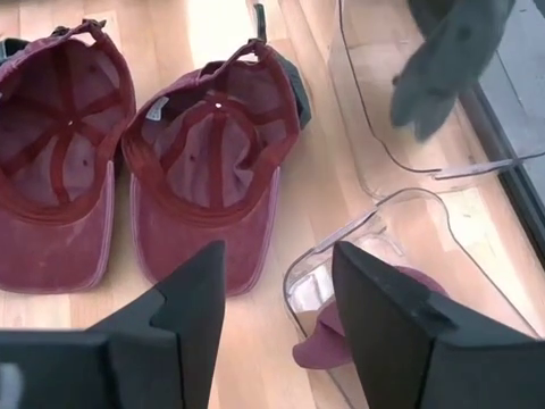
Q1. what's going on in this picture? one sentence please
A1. a black two-fingered gripper is over a table with upturned maroon caps on the left and clear bins on the right, one with something maroon in it.

Q2. Which is closer to the camera if you compare pixel (245,259) and the point at pixel (446,57)?
A2. The point at pixel (446,57).

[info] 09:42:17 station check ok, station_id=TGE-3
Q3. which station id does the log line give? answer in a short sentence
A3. the station id is TGE-3.

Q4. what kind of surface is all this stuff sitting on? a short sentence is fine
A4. it's sitting on a light wood-look surface.

Q5. Depth-wise, which is further back, pixel (493,194) or pixel (86,49)?
A5. Pixel (493,194).

Q6. need distance the point at pixel (446,57) to pixel (409,161)
(Unit: inches) Round it.
A6. 7 in.

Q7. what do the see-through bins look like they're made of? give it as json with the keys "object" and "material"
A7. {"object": "see-through bins", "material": "clear plastic"}

